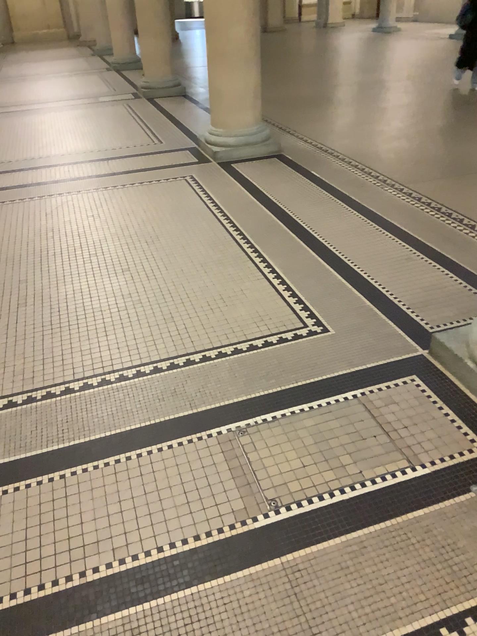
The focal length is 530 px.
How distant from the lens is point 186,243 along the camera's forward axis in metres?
3.64

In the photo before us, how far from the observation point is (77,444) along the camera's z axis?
205 centimetres

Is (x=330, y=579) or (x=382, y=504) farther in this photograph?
(x=382, y=504)

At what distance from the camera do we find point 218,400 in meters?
2.23

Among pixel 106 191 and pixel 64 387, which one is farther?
pixel 106 191

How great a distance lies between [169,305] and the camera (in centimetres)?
294

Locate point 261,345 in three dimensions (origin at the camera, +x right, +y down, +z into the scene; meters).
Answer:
(0.11, 0.17, 2.57)

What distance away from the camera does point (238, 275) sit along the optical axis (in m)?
3.20

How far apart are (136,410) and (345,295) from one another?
135 cm

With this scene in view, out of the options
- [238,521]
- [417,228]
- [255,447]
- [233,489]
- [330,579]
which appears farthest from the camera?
[417,228]

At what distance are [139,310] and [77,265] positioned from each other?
79 centimetres

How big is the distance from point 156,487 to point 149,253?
1980mm

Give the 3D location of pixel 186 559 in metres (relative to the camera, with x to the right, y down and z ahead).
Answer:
(-0.16, 0.76, 1.62)

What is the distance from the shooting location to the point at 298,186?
4555 millimetres

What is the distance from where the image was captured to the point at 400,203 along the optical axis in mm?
4090

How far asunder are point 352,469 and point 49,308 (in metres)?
1.94

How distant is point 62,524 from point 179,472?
16.7 inches

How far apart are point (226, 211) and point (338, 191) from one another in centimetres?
99

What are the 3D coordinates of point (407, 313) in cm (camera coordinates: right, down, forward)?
(88, 1, 271)

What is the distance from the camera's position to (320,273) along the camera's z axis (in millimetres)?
3178

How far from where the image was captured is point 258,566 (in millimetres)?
1576

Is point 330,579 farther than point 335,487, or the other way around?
point 335,487

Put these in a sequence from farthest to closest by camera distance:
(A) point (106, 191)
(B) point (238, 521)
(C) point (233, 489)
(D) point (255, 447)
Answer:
(A) point (106, 191) → (D) point (255, 447) → (C) point (233, 489) → (B) point (238, 521)
